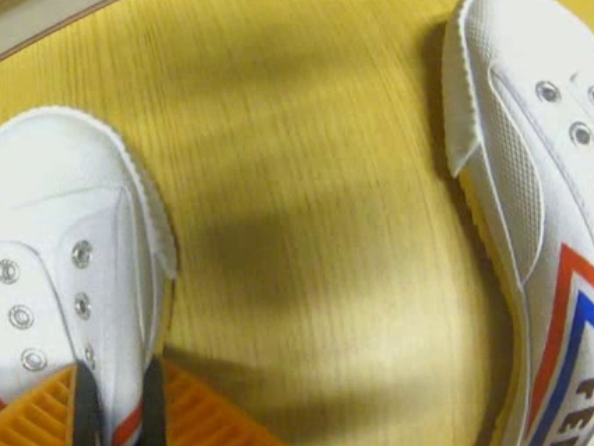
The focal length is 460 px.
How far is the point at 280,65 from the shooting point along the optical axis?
0.632 feet

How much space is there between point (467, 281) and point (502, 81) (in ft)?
0.269

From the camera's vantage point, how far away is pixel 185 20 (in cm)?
20.1

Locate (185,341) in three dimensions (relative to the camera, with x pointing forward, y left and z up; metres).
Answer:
(0.171, 0.041, -0.054)

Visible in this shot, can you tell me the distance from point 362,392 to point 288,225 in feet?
0.260

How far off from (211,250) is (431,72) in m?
0.129

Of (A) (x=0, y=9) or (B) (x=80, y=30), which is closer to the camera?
(A) (x=0, y=9)

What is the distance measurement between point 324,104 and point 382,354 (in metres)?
0.115

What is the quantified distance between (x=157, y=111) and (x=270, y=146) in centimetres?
5.5

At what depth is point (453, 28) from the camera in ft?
0.504

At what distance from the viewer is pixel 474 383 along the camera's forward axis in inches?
6.37

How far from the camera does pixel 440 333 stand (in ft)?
0.547

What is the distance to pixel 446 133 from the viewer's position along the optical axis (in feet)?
0.536

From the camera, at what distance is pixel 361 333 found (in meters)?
0.168

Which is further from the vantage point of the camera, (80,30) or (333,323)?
(80,30)

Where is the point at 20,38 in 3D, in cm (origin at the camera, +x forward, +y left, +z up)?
(19.2, 14.0, 11.5)

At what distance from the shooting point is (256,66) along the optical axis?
19.3 centimetres

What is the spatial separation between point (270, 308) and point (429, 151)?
94 millimetres

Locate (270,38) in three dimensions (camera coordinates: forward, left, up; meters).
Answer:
(0.196, 0.007, 0.095)

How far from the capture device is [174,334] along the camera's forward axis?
171mm

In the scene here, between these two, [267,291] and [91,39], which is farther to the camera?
[91,39]
